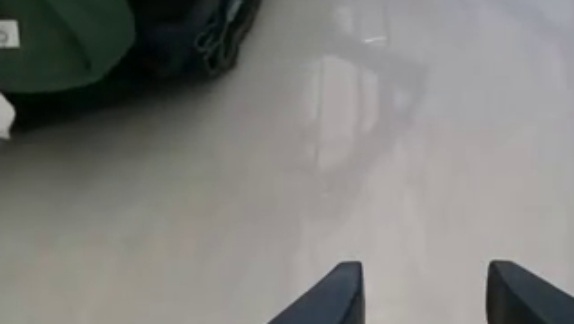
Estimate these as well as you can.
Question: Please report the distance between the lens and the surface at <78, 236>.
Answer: The distance from the camera to the surface at <78, 236> is 45.9 centimetres.

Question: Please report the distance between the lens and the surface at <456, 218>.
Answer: The distance from the camera to the surface at <456, 218> is 35.0 centimetres.

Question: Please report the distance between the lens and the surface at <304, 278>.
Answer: The distance from the camera to the surface at <304, 278> is 35.7 centimetres.

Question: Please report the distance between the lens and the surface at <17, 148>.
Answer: The distance from the camera to the surface at <17, 148> is 58.0 centimetres.

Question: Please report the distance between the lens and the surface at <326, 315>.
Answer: The distance from the camera to the surface at <326, 315> is 8.0 centimetres.

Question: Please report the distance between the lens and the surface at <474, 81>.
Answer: The distance from the camera to the surface at <474, 81> is 43.6 centimetres.

